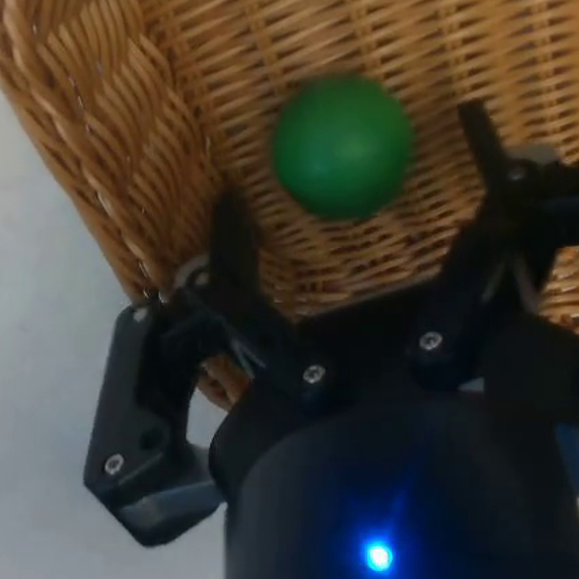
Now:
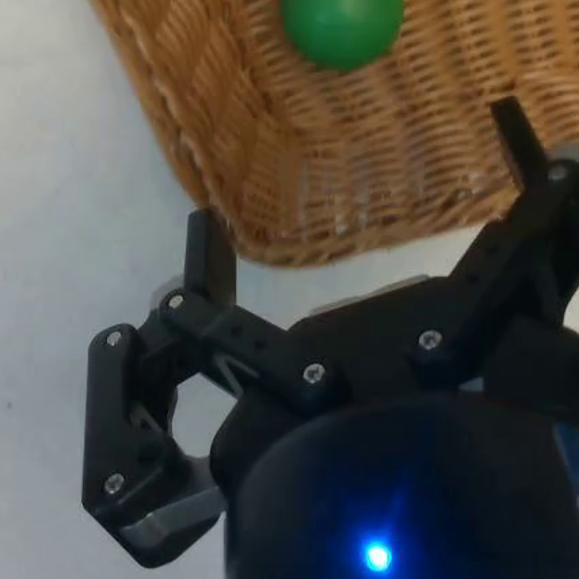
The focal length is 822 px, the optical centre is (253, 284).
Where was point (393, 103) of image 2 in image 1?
[401, 230]
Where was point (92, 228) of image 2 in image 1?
[64, 361]
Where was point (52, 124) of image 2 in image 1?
[12, 257]
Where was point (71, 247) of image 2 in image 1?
[40, 381]
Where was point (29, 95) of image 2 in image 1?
out of view
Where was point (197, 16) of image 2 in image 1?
[174, 157]
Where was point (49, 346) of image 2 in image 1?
[20, 481]
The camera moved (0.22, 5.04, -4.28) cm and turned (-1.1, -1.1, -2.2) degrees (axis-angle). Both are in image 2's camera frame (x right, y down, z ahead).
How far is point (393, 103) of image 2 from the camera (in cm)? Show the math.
In image 1: (401, 230)
Lens distortion: small
With the camera's turn undone = (401, 230) rotated by (1.1, 1.1, 2.2) degrees = (420, 220)
Disparity in y = 220 - 103 = 117 px
Pixels from centre = 220 - 284 = -64 px
Depth = (focal length * move down - pixels from centre * move ahead) / disparity = (822 * 5.04 - (-64) * (-4.28)) / 117 = (4142.88 - 273.92) / 117 = 3868.96 / 117 = 33.1 cm
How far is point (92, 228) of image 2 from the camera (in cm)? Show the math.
In image 1: (64, 361)
Lens distortion: small
With the camera's turn undone = (64, 361) rotated by (1.1, 1.1, 2.2) degrees = (78, 338)
Disparity in y = 338 - 228 = 110 px
Pixels from centre = 338 - 284 = 54 px
Depth = (focal length * move down - pixels from centre * move ahead) / disparity = (822 * 5.04 - 54 * (-4.28)) / 110 = (4142.88 - (-231.12)) / 110 = 4374 / 110 = 39.8 cm
